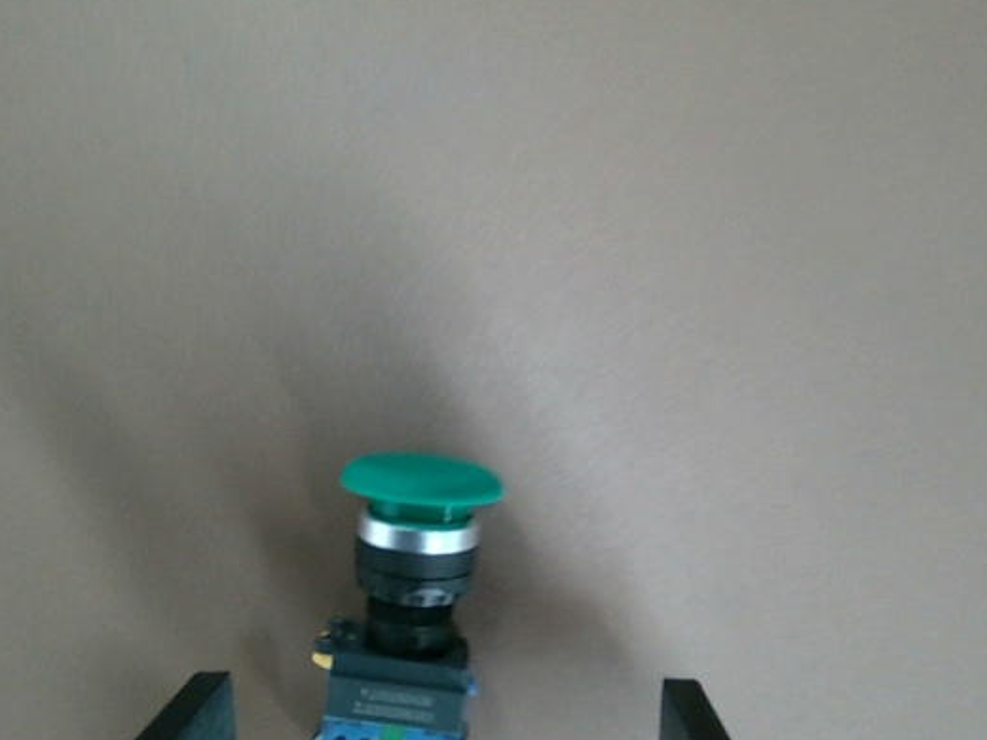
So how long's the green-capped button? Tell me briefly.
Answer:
Probably 3.6 cm.
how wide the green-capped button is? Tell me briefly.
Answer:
1.6 cm wide.
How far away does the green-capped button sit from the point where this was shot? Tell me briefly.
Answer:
Depth: 16.4 cm.
